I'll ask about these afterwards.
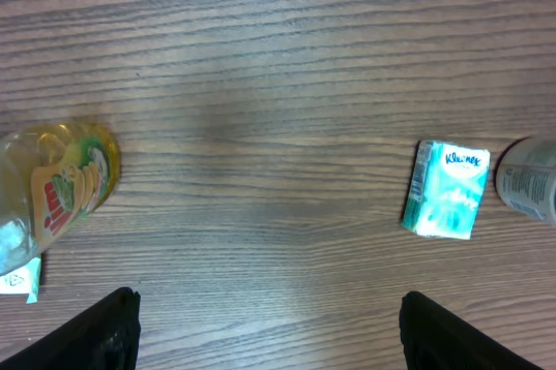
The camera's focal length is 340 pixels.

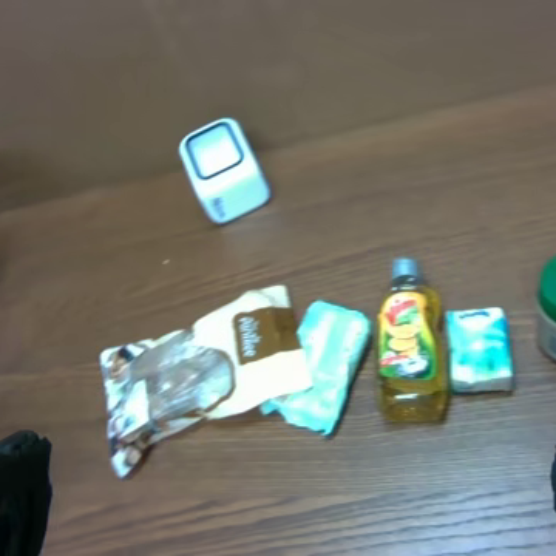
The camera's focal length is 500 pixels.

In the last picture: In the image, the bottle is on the right.
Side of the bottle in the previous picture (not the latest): left.
